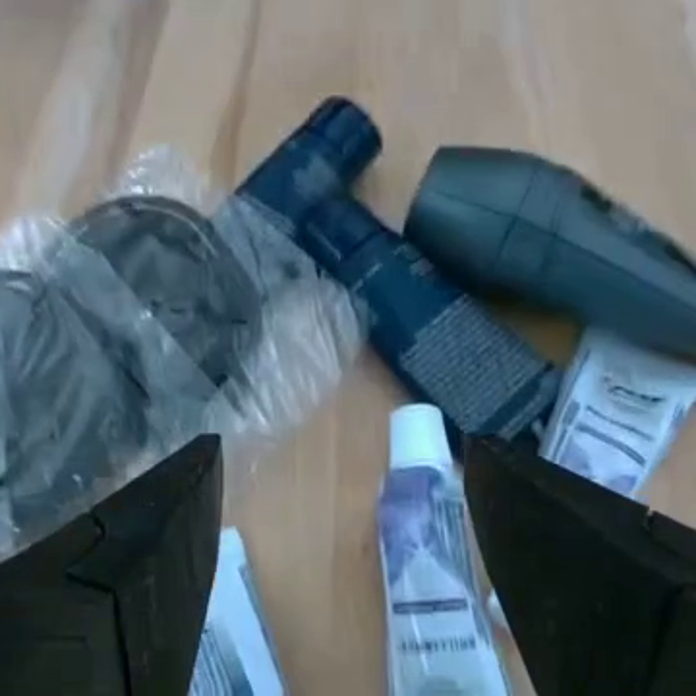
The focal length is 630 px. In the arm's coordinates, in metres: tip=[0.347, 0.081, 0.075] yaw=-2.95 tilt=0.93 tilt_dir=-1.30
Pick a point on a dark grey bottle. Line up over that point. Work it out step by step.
Dark grey bottle: pixel (588, 231)
Spot straight below the gripper: (352, 567)
Gap right in the image: about 0.071 m
Gap up in the image: about 0.079 m
Image right, in the arm's axes = (cos(yaw), sin(yaw)) = (cos(-2.95), sin(-2.95)) = (-0.982, -0.190)
Image up, in the arm's axes = (-sin(yaw), cos(yaw)) = (0.190, -0.982)
Move = gap right * image right + gap up * image up = 0.071 * (-0.982, -0.190) + 0.079 * (0.190, -0.982) = (-0.055, -0.091) m
Target = tip + move = (0.347, 0.081) + (-0.055, -0.091) = (0.292, -0.010) m
Length of the move = sqrt((-0.055)^2 + (-0.091)^2) = 0.106 m
Lined up before the move (within 0.02 m)? 0.106 >= 0.02, so no
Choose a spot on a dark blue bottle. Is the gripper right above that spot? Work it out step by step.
Dark blue bottle: pixel (405, 290)
Spot straight below the gripper: (352, 567)
Gap right in the image: about 0.021 m
Gap up in the image: about 0.075 m
Image right, in the arm's axes = (cos(yaw), sin(yaw)) = (cos(-2.95), sin(-2.95)) = (-0.982, -0.190)
Image up, in the arm's axes = (-sin(yaw), cos(yaw)) = (0.190, -0.982)
Move = gap right * image right + gap up * image up = 0.021 * (-0.982, -0.190) + 0.075 * (0.190, -0.982) = (-0.006, -0.078) m
Target = tip + move = (0.347, 0.081) + (-0.006, -0.078) = (0.341, 0.003) m
Length of the move = sqrt((-0.006)^2 + (-0.078)^2) = 0.078 m
Lined up (within 0.02 m)? 0.078 >= 0.02, so no
